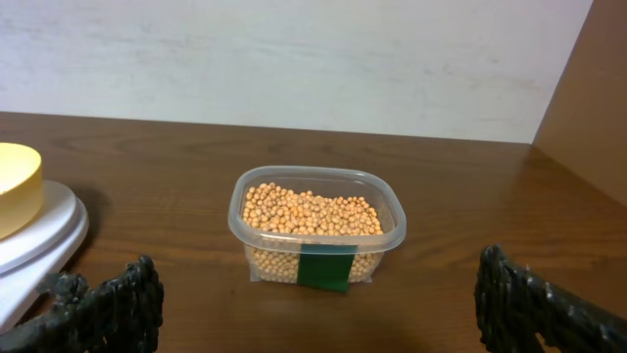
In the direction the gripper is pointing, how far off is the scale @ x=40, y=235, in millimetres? Around 154 mm forward.
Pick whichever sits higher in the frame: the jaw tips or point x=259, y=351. The jaw tips are higher in the frame.
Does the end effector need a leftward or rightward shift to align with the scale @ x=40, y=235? From what I can see, left.
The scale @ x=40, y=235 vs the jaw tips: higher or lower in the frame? The scale @ x=40, y=235 is higher in the frame.
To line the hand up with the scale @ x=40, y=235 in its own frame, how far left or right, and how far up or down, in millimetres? You'd move 236 mm left and 91 mm down.
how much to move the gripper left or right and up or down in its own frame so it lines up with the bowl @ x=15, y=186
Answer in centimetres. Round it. The gripper should go 24 cm left and 4 cm down.
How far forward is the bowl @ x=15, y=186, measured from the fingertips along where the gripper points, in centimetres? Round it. Still 15 cm.
